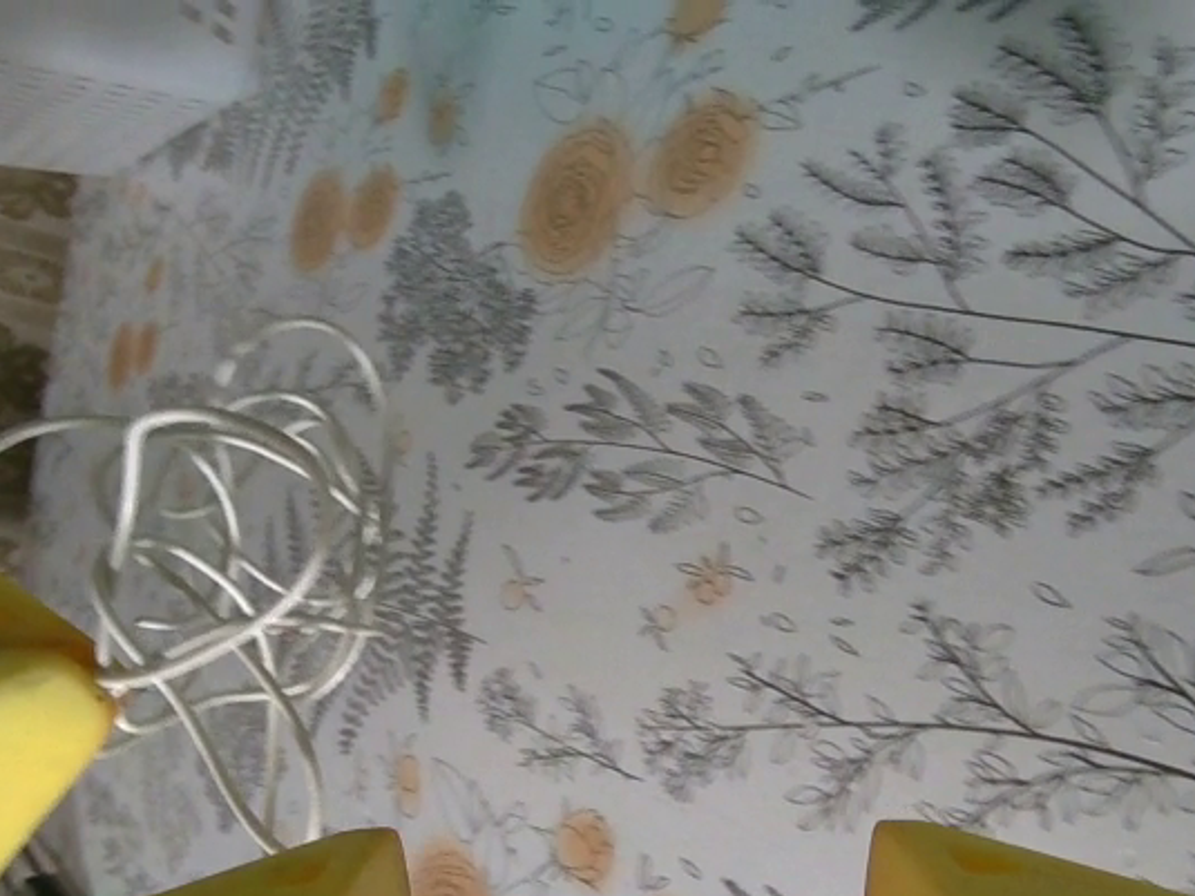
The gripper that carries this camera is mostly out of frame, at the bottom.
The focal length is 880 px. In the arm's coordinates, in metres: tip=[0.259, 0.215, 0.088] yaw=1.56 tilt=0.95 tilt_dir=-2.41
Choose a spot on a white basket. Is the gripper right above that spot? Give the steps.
White basket: at (77, 88)
Spot straight below the gripper: (940, 806)
Error right in the picture ≈ -0.289 m
Error up in the picture ≈ 0.259 m
Picture right, in the arm's axes = (cos(yaw), sin(yaw)) = (cos(1.56), sin(1.56)) = (0.011, 1.000)
Picture up, in the arm's axes = (-sin(yaw), cos(yaw)) = (-1.000, 0.011)
Move = error right * picture right + error up * picture up = -0.289 * (0.011, 1.000) + 0.259 * (-1.000, 0.011) = (-0.262, -0.286) m
New position = tip + move = (0.259, 0.215) + (-0.262, -0.286) = (-0.003, -0.071) m
Distance to move = sqrt((-0.262)^2 + (-0.286)^2) = 0.388 m
Lined up (within 0.02 m)? 0.388 >= 0.02, so no
